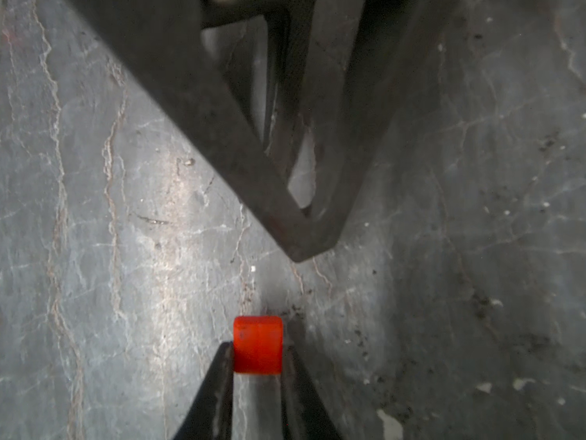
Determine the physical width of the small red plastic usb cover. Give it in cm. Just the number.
1.7

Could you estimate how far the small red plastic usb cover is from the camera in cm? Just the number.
9.0

